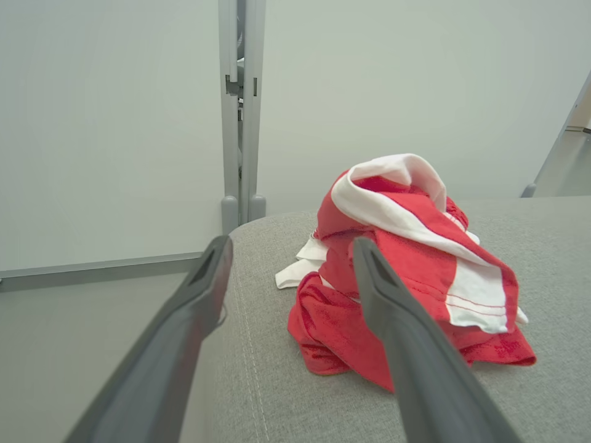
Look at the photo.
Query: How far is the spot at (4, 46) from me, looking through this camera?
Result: Somewhere near 0.430 m.
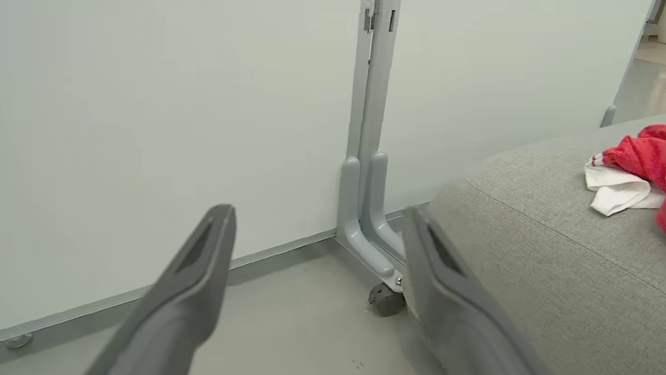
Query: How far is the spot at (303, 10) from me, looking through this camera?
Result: Somewhere near 0.597 m.
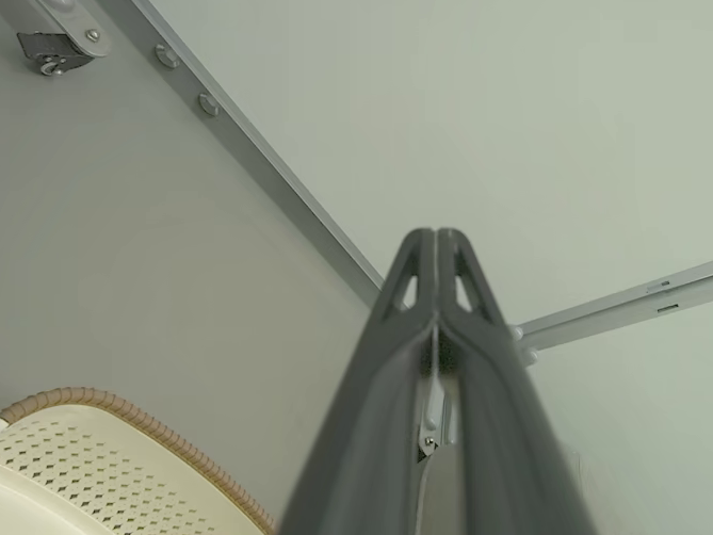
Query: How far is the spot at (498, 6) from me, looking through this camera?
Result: Somewhere near 0.550 m.
